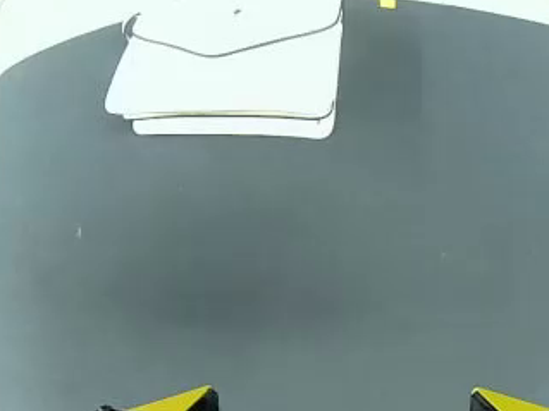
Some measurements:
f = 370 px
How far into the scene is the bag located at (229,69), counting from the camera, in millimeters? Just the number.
280
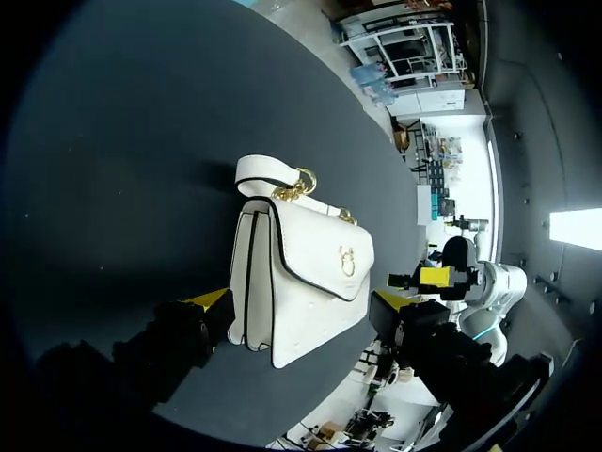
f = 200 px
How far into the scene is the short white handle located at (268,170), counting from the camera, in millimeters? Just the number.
140
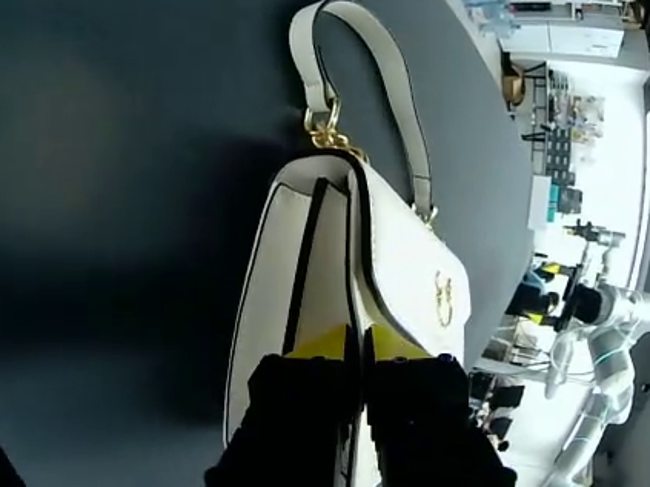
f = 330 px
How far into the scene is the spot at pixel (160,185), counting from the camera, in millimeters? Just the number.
111
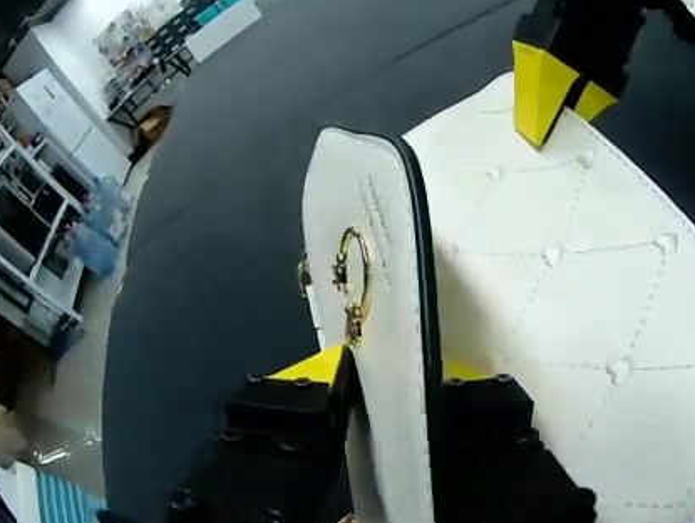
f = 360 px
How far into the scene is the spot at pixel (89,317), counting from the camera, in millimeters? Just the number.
2443
